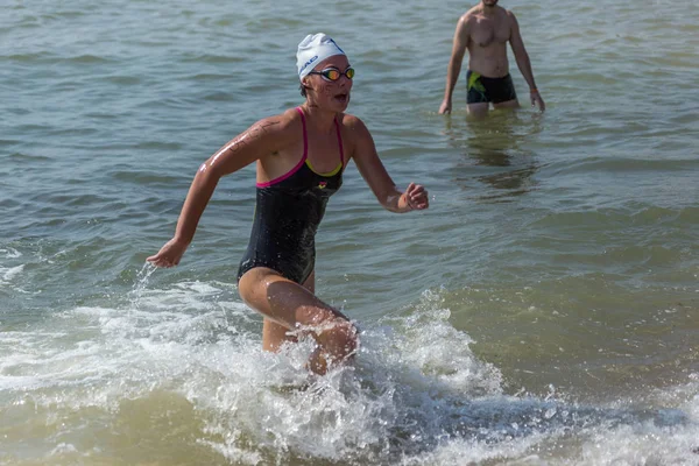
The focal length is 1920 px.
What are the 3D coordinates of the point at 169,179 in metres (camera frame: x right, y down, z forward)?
(-1.83, -0.54, 19.58)

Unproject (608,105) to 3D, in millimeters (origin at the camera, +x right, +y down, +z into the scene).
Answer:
(3404, -1675, 25254)

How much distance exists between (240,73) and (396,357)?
19.7 meters

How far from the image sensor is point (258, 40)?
35.8m

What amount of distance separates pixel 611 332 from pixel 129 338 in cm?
302

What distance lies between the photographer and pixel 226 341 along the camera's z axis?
1196 cm

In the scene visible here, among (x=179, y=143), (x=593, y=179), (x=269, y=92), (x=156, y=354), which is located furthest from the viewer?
(x=269, y=92)

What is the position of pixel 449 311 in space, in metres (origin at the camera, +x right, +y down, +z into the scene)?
(0.65, 0.52, 12.60)

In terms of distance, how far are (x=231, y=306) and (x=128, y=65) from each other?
59.3 ft

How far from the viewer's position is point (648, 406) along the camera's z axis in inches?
388

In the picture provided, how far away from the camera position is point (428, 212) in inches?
678

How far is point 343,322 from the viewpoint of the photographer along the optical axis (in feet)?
29.3

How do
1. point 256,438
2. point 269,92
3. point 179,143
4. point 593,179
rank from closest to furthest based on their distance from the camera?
1. point 256,438
2. point 593,179
3. point 179,143
4. point 269,92

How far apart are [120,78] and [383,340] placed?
19532mm

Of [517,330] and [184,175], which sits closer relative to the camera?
[517,330]

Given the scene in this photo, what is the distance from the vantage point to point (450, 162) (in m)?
20.7

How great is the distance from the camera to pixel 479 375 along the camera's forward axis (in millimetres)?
10716

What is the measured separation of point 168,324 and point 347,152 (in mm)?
3338

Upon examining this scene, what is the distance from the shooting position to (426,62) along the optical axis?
105ft

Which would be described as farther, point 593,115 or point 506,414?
point 593,115

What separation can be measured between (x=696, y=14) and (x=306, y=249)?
98.6 feet

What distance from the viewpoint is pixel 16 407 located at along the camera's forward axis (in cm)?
1014
